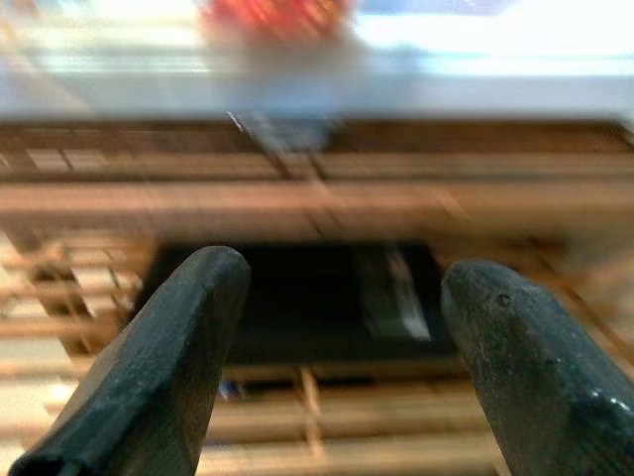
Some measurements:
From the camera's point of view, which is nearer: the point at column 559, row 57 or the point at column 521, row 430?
The point at column 521, row 430
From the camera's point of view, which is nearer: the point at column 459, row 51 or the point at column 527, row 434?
The point at column 527, row 434
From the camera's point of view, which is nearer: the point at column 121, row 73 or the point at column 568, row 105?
The point at column 121, row 73
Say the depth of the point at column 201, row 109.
0.191 m
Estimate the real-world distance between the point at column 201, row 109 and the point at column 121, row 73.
0.036 m
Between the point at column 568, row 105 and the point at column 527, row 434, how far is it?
0.196 m
